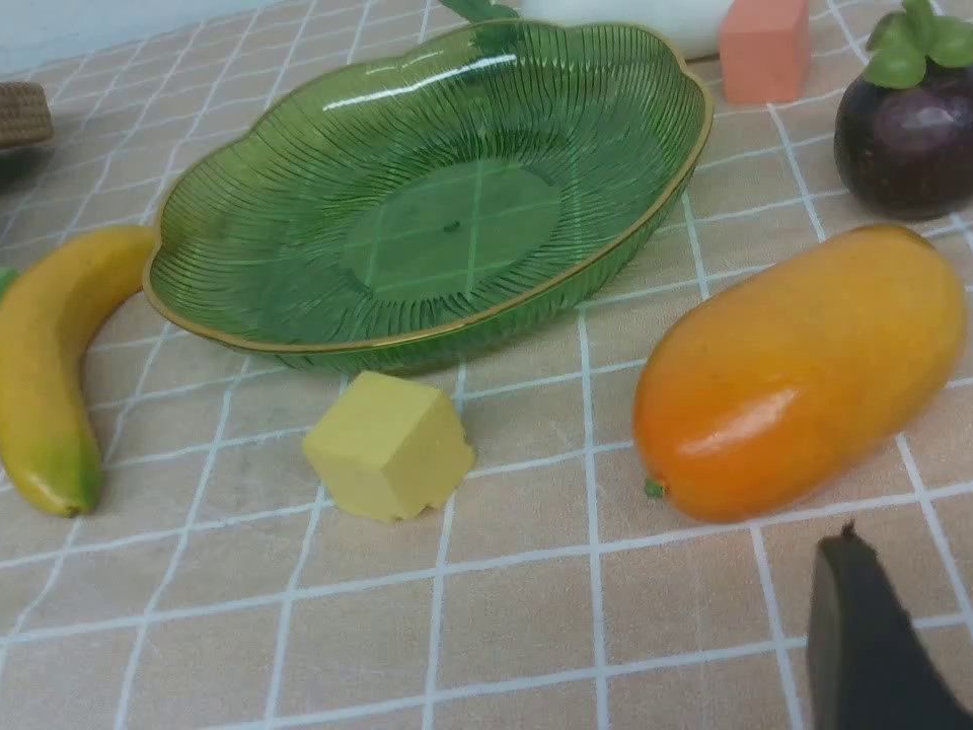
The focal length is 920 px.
Query: Estimate the mango at (798, 374)'s real width, not how big it looks in the image.
A) 6.4 cm
B) 9.9 cm
Result: A
Query: How long is the mango at (798, 374) in reality?
A) 3.0 cm
B) 5.7 cm
C) 10.8 cm
D) 1.6 cm
Result: C
Query: How far off is the mango at (798, 374) from whoever took this picture?
A) 97.8 cm
B) 48.7 cm
C) 12.1 cm
D) 24.2 cm
Result: D
